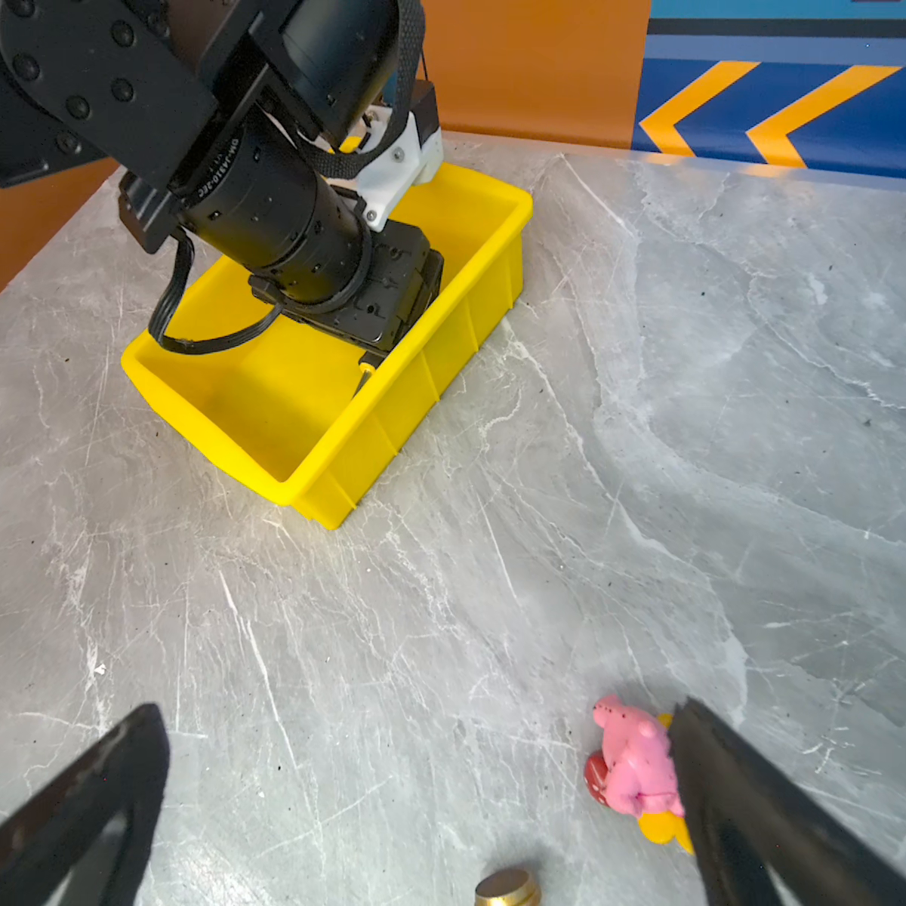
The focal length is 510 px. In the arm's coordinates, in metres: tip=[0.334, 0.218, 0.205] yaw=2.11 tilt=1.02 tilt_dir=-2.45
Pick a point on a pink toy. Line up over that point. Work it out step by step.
Pink toy: pixel (639, 790)
Where the gripper would land: (503, 746)
Offset right in the image ≈ 0.057 m
Offset up in the image ≈ -0.016 m
Image right, in the arm's axes = (cos(yaw), sin(yaw)) = (cos(2.11), sin(2.11)) = (-0.513, 0.858)
Image up, in the arm's axes = (-sin(yaw), cos(yaw)) = (-0.858, -0.513)
Move = offset right × image right + offset up × image up = 0.057 × (-0.513, 0.858) + (-0.016) × (-0.858, -0.513) = (-0.016, 0.057) m
New position = tip + move = (0.334, 0.218) + (-0.016, 0.057) = (0.318, 0.275) m
Length of the move = √((-0.016)² + 0.057²) = 0.059 m
Lined up to begin with (within 0.02 m)? 0.059 ≥ 0.02, so no
